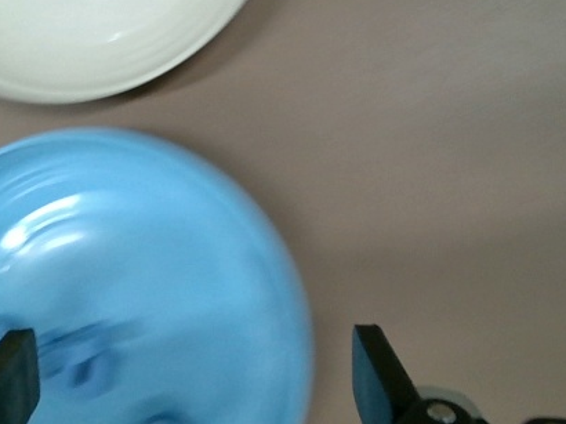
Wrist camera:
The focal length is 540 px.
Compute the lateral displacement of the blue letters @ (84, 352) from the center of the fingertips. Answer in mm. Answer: 61 mm to the left.
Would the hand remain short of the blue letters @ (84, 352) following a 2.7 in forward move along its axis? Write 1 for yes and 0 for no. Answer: 1
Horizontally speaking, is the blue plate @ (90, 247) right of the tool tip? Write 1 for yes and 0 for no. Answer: 0
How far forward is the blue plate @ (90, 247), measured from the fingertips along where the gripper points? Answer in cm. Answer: 10.0 cm.
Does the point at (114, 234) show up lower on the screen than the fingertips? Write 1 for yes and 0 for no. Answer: 0.
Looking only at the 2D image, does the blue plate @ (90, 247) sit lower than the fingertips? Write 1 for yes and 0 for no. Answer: 0.
